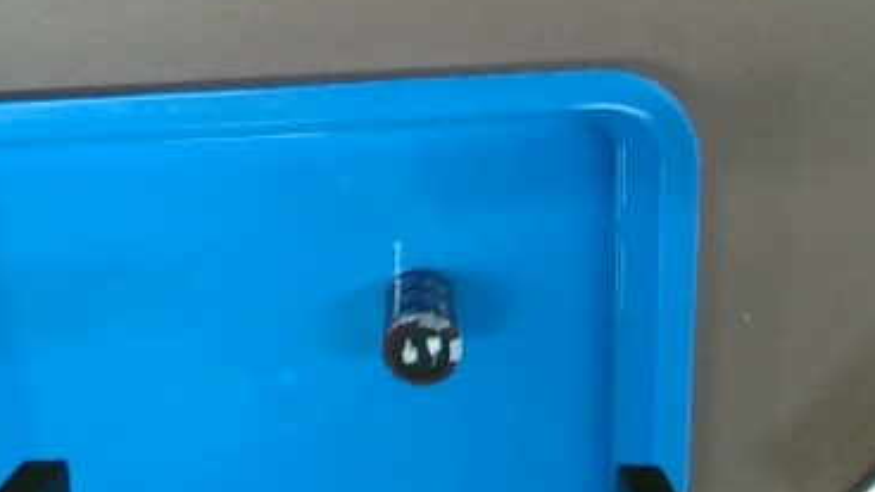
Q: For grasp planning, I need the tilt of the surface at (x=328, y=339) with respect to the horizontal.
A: 0 degrees.
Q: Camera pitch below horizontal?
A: 70 degrees.
